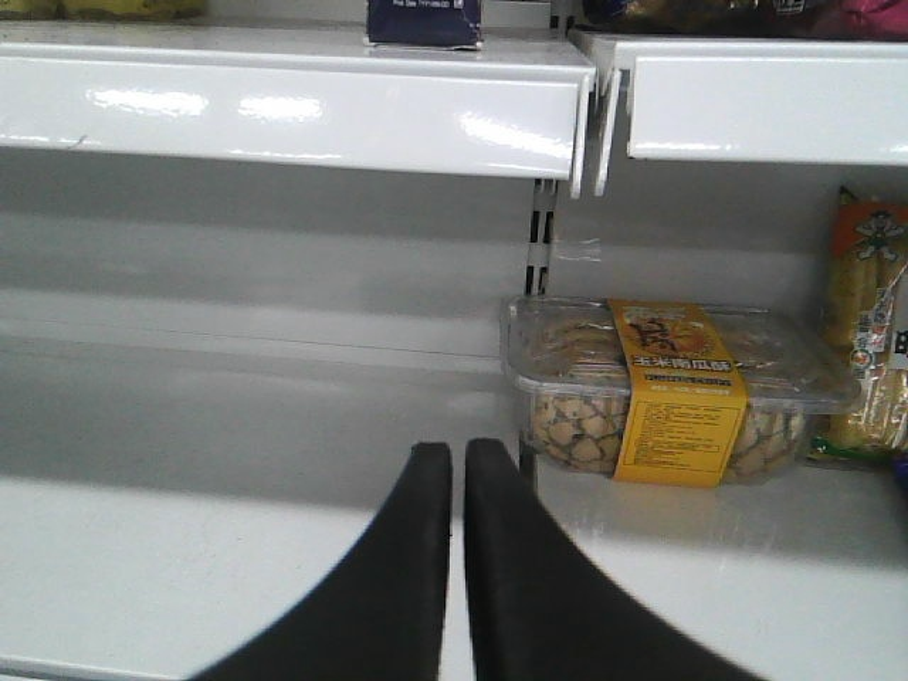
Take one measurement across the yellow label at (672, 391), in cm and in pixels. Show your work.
Physical span ≈ 7.3 cm
Edges: (632, 393), (745, 390)
Span in the image = √((745 - 632)² + (393 - 390)²) = 113 px
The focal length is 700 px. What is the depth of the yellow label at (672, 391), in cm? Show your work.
Depth = focal length · physical span / span in the image = 700 · 7.3 / 113 = 45.2 cm
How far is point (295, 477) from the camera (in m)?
0.51
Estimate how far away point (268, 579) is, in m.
0.42
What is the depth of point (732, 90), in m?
0.20
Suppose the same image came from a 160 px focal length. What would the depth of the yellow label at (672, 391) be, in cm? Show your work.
Depth = focal length · physical span / span in the image = 160 · 7.3 / 113 = 10.3 cm
